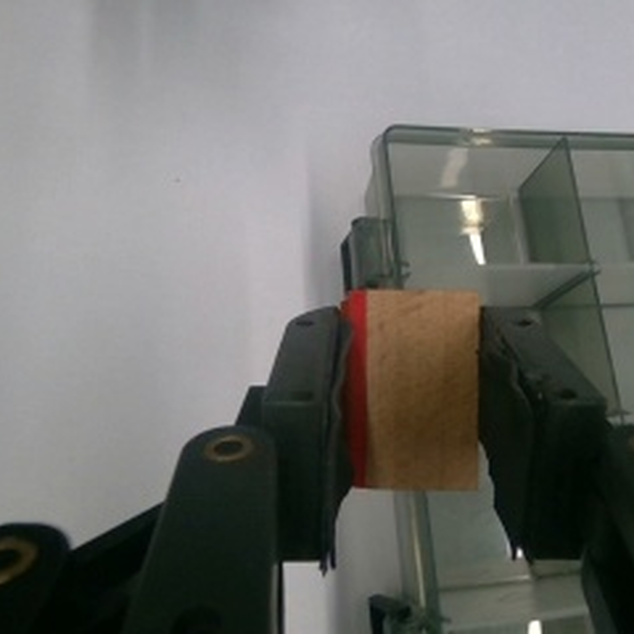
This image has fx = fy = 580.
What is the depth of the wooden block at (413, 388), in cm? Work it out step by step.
Real size ≈ 2.9 cm
Edges: (413, 291), (413, 487)
Size in the image = 487 - 291 = 196 px
Depth = focal length * real size / size in the image = 580 * 2.9 / 196 = 8.6 cm
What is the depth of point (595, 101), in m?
0.256
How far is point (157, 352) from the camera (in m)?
0.192
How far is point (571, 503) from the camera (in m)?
0.071
